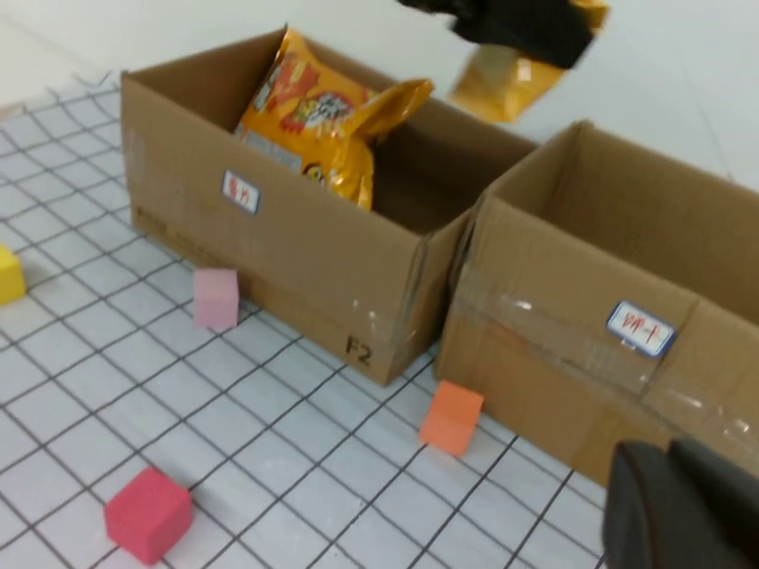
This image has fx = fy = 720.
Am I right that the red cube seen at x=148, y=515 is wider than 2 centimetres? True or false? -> true
